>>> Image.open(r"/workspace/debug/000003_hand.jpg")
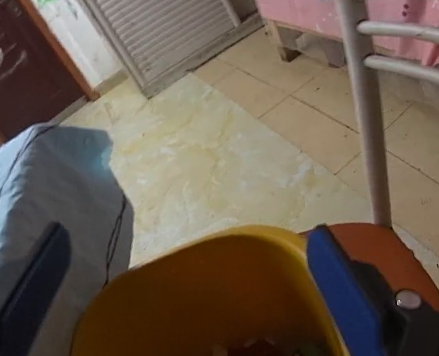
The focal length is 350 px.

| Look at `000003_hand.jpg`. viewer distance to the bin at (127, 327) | 0.31 m. |
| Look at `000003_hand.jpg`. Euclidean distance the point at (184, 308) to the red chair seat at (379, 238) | 0.27 m. |
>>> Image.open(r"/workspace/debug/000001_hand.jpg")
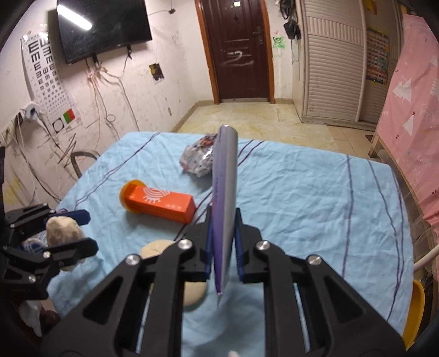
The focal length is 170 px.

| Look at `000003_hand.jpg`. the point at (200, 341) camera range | 0.39 m. |
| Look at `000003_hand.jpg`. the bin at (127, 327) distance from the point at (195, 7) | 1.99 m. |
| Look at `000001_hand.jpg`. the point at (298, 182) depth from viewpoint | 0.20 m. |
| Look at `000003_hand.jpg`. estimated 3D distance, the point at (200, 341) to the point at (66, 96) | 2.51 m. |
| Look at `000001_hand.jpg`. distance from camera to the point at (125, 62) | 1.00 m. |
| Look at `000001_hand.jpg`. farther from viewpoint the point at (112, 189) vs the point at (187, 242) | The point at (112, 189). |
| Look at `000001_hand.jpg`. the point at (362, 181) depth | 0.17 m. |
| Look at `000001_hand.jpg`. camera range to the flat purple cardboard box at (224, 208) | 0.09 m. |
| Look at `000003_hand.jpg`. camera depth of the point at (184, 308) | 0.35 m. |
